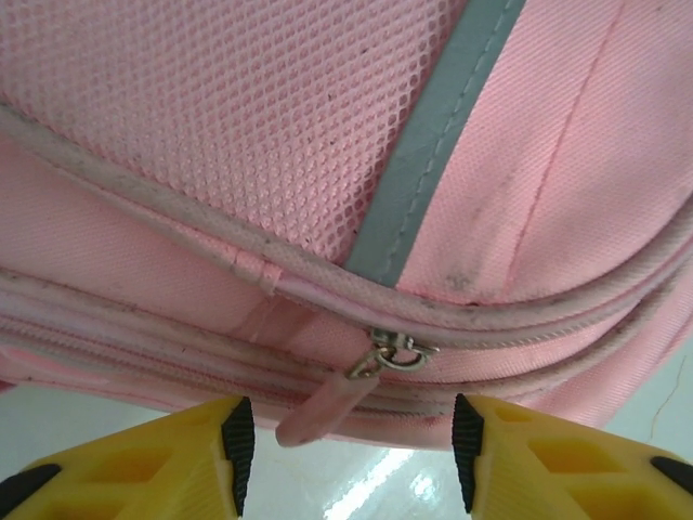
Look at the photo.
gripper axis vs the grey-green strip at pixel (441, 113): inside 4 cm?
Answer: no
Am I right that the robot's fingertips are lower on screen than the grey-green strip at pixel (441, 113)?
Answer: yes
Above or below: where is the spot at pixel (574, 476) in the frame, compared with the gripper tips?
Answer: below
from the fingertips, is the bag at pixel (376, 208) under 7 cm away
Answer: yes
